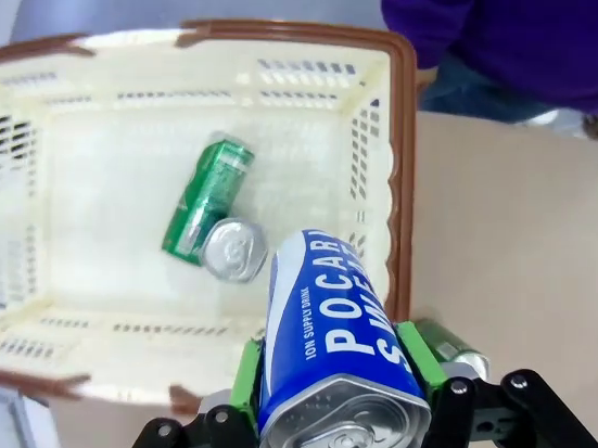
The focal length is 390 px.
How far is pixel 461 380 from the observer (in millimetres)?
98

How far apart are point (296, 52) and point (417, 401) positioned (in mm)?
244

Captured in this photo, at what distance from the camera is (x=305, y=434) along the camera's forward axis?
94 mm

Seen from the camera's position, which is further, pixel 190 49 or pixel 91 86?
pixel 91 86

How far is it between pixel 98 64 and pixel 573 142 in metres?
0.584

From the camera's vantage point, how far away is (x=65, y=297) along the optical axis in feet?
1.379

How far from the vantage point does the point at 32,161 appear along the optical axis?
379 millimetres

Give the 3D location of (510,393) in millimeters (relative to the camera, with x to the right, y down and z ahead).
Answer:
(57, 46, 89)

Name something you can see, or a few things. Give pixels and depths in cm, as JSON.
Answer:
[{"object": "blue can", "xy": [329, 366], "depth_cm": 9.7}]

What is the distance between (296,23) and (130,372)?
280 mm

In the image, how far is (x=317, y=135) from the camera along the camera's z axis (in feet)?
1.423

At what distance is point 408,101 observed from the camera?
246mm

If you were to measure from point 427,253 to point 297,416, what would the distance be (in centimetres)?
38.9

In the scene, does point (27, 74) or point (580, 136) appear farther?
point (580, 136)

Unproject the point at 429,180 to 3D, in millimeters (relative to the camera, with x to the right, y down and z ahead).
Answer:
(154, -53, 446)

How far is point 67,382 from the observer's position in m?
0.236

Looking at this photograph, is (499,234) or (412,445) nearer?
(412,445)

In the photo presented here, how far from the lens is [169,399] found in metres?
0.239
